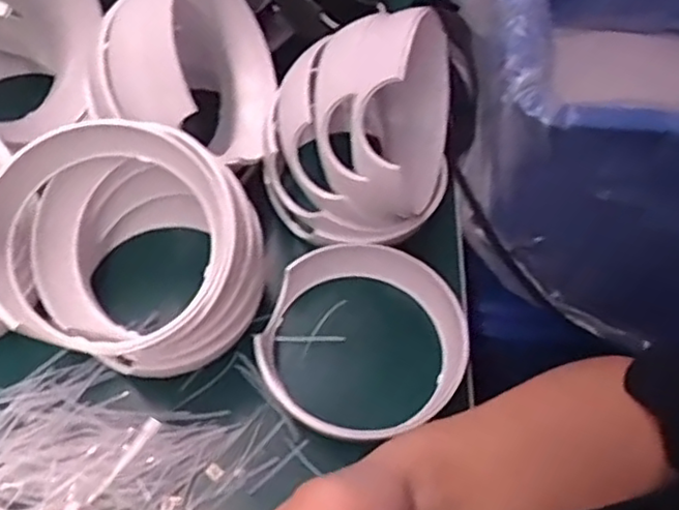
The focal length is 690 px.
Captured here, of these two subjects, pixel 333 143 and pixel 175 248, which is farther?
pixel 175 248

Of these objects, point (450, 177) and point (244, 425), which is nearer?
point (244, 425)

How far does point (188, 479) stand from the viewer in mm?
366

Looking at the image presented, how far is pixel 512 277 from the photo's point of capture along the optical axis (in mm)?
485

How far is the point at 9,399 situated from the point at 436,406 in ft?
0.781

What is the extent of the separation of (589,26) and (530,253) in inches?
18.08

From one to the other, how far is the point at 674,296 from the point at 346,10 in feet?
1.068

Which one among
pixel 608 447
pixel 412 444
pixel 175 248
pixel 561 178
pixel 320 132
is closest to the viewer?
pixel 412 444

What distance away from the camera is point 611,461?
335mm

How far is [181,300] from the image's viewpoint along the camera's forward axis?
478mm

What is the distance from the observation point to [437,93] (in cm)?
43.9

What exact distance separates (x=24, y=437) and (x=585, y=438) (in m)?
0.287

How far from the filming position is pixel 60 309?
1.196ft

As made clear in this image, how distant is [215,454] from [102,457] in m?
0.059

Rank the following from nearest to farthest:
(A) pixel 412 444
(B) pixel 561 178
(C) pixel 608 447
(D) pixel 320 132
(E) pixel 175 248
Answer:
(A) pixel 412 444 → (C) pixel 608 447 → (D) pixel 320 132 → (B) pixel 561 178 → (E) pixel 175 248

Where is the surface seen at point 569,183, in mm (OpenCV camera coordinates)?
(137, -43, 412)

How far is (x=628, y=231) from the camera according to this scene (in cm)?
44.8

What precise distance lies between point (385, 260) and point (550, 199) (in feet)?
0.363

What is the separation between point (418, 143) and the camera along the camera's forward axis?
429 millimetres

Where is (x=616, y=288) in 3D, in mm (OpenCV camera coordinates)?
(200, 24, 500)

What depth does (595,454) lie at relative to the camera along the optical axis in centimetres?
32.8

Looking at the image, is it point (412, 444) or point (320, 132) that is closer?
point (412, 444)

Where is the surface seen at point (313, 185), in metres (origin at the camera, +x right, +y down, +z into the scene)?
(-0.015, -0.040, 0.392)
